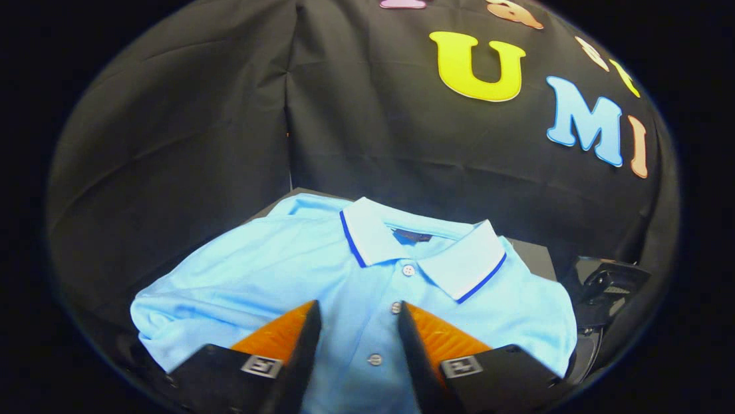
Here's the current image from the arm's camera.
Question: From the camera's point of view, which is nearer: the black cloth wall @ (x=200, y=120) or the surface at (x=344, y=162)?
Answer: The black cloth wall @ (x=200, y=120) is nearer the lens.

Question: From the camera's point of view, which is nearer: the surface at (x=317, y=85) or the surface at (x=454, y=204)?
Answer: The surface at (x=317, y=85) is nearer the lens.

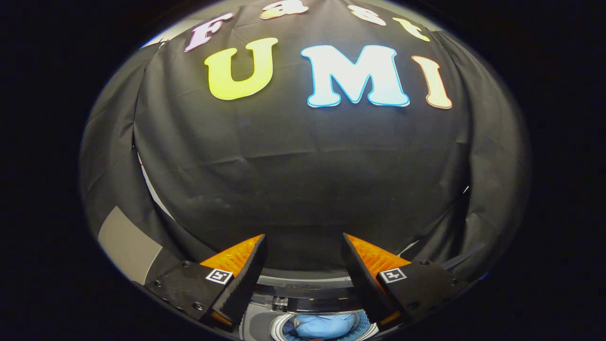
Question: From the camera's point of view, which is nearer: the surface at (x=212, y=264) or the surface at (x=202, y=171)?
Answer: The surface at (x=212, y=264) is nearer the lens.

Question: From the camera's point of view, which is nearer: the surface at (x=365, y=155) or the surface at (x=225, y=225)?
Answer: The surface at (x=365, y=155) is nearer the lens.

